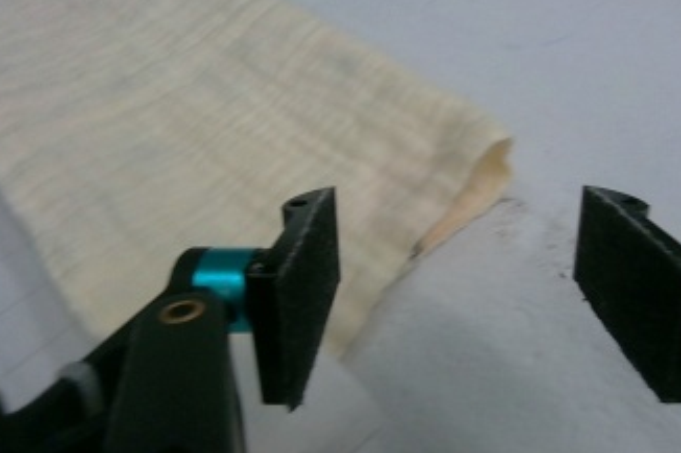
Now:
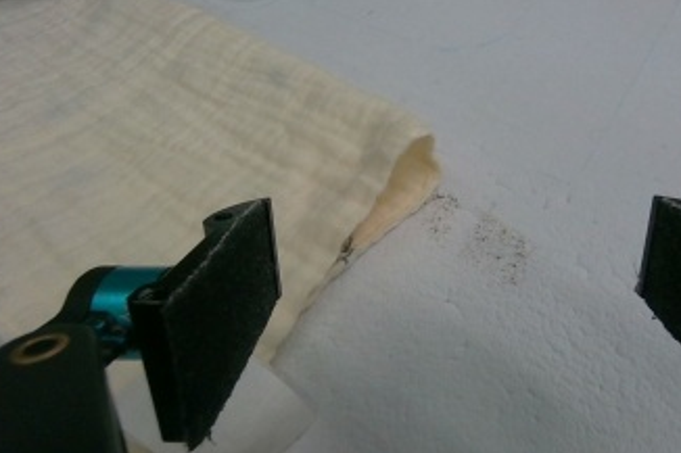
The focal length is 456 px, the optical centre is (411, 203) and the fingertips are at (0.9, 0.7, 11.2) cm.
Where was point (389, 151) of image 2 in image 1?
[468, 152]
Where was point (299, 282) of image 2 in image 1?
[370, 280]
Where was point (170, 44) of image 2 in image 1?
[235, 23]
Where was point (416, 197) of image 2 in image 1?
[485, 199]
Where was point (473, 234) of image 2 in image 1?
[541, 241]
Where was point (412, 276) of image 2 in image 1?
[481, 280]
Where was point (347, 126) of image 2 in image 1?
[421, 122]
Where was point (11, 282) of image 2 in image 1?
[85, 257]
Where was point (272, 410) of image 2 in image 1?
[345, 409]
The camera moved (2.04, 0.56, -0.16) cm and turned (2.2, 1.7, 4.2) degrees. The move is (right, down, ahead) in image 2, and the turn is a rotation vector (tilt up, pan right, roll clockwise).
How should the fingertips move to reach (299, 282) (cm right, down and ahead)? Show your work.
Match in image 1: (370, 280)
Lens distortion: small
Corrected for the turn = (370, 280) rotated by (-2.2, -1.7, -4.2) degrees = (362, 302)
Shift in x = 362 − 299 = 63 px
Pixels from centre = 362 − 411 = -49 px
Depth = (focal length × move right − pixels from centre × move ahead) ÷ shift = (456 × 2.04 − (-49) × (-0.16)) ÷ 63 = (930.24 − 7.84) ÷ 63 = 922.4 ÷ 63 = 14.6 cm
Right of the camera = (x − centre x) × depth ÷ focal length = (299 − 411) × 14.6 ÷ 456 = -3.6 cm
Down from the camera = (y − centre y) × depth ÷ focal length = (282 − 203) × 14.6 ÷ 456 = 2.5 cm
Offset = (right, down, depth) − fingertips = (-3.6, 2.5, 14.6) − (0.9, 0.7, 11.2) = (-4.5, 1.8, 3.4) cm
Would closing now pinch that exact spot? no
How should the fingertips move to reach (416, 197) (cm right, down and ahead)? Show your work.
Match in image 1: (485, 199)
Lens distortion: small
Corrected for the turn = (485, 199) rotated by (-2.2, -1.7, -4.2) degrees = (471, 212)
Shift in x = 471 − 416 = 55 px
Pixels from centre = 471 − 411 = 60 px
Depth = (focal length × move right − pixels from centre × move ahead) ÷ shift = (456 × 2.04 − 60 × (-0.16)) ÷ 55 = (930.24 − (-9.6)) ÷ 55 = 939.84 ÷ 55 = 17.1 cm
Right of the camera = (x − centre x) × depth ÷ focal length = (416 − 411) × 17.1 ÷ 456 = 0.2 cm
Down from the camera = (y − centre y) × depth ÷ focal length = (197 − 203) × 17.1 ÷ 456 = -0.2 cm
Offset = (right, down, depth) − fingertips = (0.2, -0.2, 17.1) − (0.9, 0.7, 11.2) = (-0.7, -0.9, 5.9) cm
Would closing now pinch that exact spot? no
